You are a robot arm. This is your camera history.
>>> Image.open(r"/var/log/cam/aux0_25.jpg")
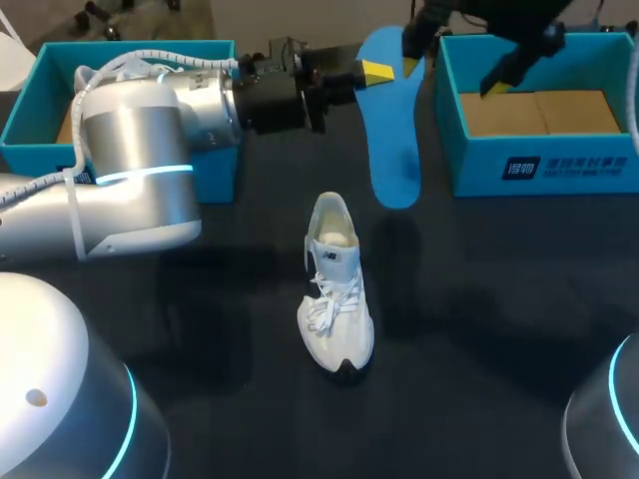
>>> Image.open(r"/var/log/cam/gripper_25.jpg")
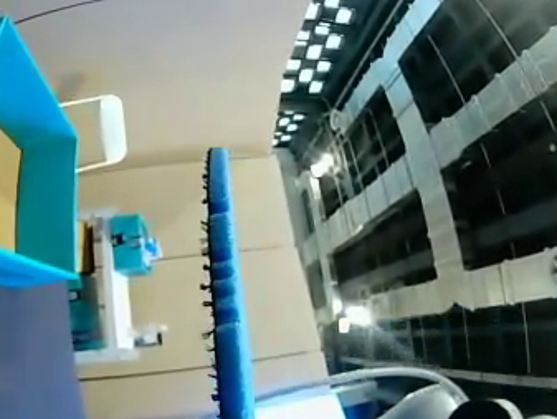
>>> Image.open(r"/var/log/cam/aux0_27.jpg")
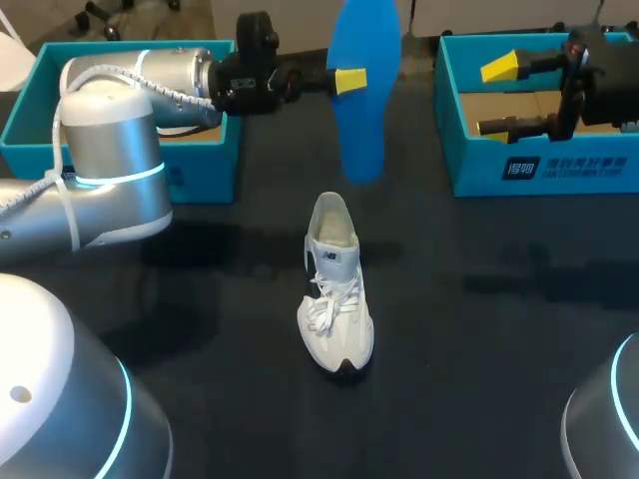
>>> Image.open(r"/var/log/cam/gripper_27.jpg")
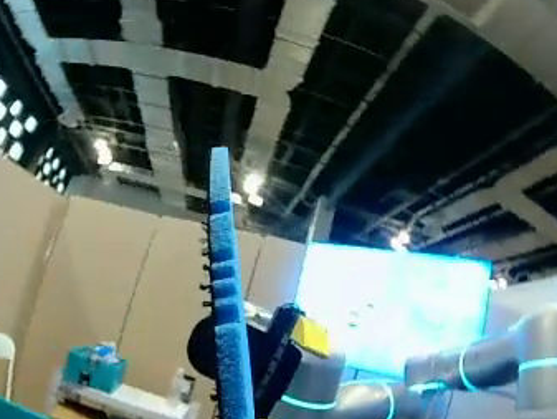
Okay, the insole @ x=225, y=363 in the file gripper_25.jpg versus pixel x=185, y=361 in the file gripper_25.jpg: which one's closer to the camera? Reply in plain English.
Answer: Comparing the insole @ x=225, y=363 in the file gripper_25.jpg with pixel x=185, y=361 in the file gripper_25.jpg, the nearer to the camera is the insole @ x=225, y=363 in the file gripper_25.jpg.
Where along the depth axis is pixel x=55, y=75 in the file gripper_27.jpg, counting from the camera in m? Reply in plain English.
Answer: The scene depth at pixel x=55, y=75 in the file gripper_27.jpg is 4.61 metres.
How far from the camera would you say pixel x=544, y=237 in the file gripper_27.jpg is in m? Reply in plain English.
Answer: The depth of pixel x=544, y=237 in the file gripper_27.jpg is 5.00 metres.
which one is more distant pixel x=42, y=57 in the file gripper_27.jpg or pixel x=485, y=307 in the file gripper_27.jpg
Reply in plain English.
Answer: Of pixel x=42, y=57 in the file gripper_27.jpg and pixel x=485, y=307 in the file gripper_27.jpg, the more remote from the camera is pixel x=42, y=57 in the file gripper_27.jpg.
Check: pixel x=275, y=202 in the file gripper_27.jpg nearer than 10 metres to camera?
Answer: Yes
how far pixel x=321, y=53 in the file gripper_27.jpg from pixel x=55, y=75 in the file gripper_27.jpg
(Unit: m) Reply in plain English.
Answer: The vector from pixel x=321, y=53 in the file gripper_27.jpg to pixel x=55, y=75 in the file gripper_27.jpg has a length of 4.10 metres.
